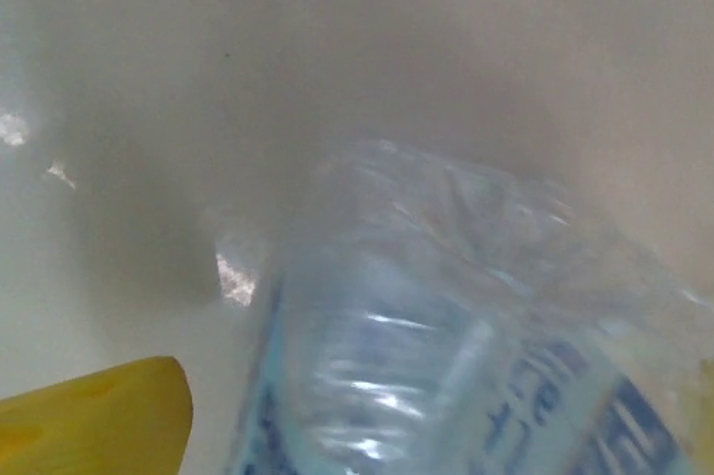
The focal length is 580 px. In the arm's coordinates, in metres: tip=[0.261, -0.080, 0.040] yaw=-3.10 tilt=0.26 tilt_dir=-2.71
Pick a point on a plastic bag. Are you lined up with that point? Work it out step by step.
Plastic bag: at (480, 355)
Going straight down, the gripper lands at: (428, 360)
Offset right in the image ≈ 0.010 m
Offset up in the image ≈ 0.000 m
Image right, in the arm's axes = (cos(yaw), sin(yaw)) = (cos(-3.10), sin(-3.10)) = (-0.999, -0.042)
Image up, in the arm's axes = (-sin(yaw), cos(yaw)) = (0.042, -0.999)
Move = offset right * image right + offset up * image up = 0.010 * (-0.999, -0.042) + 0.000 * (0.042, -0.999) = (-0.010, 0.000) m
New position = tip + move = (0.261, -0.080) + (-0.010, 0.000) = (0.251, -0.080) m
Distance to move = sqrt((-0.010)^2 + 0.000^2) = 0.010 m
Lined up (within 0.02 m)? 0.010 < 0.02, so yes
